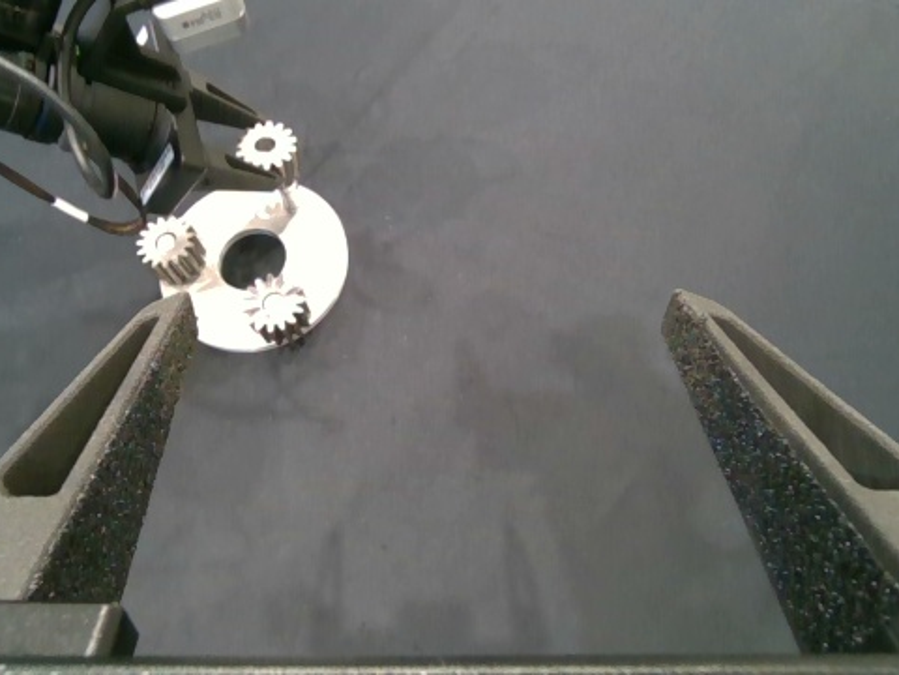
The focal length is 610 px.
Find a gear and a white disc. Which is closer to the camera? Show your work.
Gear: pixel (171, 250), depth ≈ 39.9 cm
White disc: pixel (229, 216), depth ≈ 45.2 cm
Depths: 39.9 < 45.2
Closer: gear
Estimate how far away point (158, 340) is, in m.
0.106
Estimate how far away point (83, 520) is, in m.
0.077
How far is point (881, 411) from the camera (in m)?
0.368
